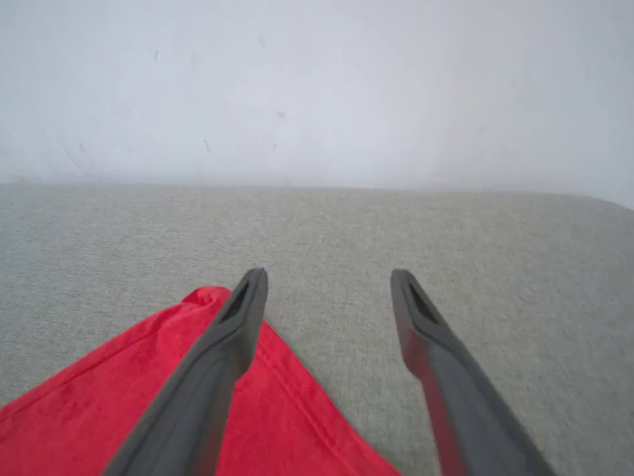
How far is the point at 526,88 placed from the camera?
372mm

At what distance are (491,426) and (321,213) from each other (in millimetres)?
297

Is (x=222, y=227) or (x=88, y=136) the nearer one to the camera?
(x=222, y=227)

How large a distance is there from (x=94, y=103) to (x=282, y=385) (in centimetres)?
50.5

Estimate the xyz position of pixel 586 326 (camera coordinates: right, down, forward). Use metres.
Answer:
(0.201, 0.066, 0.232)

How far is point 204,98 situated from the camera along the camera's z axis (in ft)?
1.475

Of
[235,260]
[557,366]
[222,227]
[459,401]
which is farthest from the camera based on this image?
[222,227]

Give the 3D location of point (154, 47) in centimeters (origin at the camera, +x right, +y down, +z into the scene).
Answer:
(-20.6, -24.0, 41.2)

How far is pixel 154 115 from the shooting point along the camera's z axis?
481mm

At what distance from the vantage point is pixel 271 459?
17.5 cm

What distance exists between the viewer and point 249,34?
383 mm

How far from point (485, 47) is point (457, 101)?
64 millimetres

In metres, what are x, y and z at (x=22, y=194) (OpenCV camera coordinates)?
(-0.380, -0.057, 0.422)

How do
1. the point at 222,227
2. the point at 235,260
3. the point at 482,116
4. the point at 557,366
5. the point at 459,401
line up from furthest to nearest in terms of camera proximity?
1. the point at 482,116
2. the point at 222,227
3. the point at 235,260
4. the point at 557,366
5. the point at 459,401

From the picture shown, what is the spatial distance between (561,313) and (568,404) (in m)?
0.075

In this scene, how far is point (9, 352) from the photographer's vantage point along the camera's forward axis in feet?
0.765

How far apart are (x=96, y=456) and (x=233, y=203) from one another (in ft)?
0.830

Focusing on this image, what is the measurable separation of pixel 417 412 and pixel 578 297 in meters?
0.172

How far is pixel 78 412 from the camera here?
197 mm

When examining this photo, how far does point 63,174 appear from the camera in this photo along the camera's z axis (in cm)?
59.3

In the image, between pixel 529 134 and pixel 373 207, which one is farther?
pixel 529 134

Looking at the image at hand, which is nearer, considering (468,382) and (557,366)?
(468,382)

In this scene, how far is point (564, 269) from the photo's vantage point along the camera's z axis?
0.904ft
